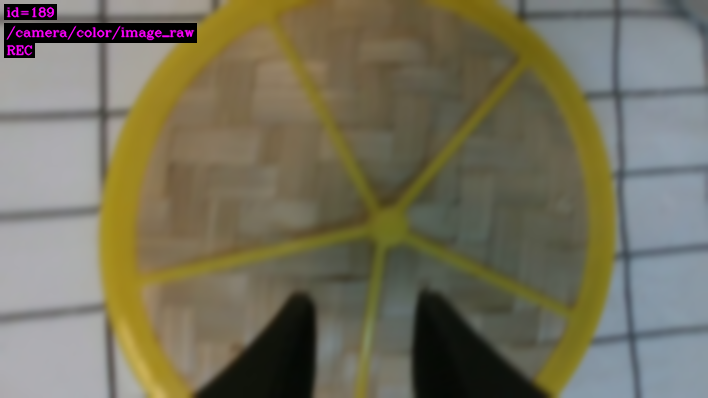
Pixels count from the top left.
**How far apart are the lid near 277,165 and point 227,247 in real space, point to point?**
3.7cm.

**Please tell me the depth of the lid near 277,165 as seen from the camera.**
19.3cm.

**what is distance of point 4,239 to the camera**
20.7cm.

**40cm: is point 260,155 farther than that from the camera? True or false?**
False.

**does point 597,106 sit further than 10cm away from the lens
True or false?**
True.

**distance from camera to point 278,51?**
20.2cm.

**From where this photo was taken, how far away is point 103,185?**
21.3cm.

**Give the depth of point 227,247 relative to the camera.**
19.2cm.

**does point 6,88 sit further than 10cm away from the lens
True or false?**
True.

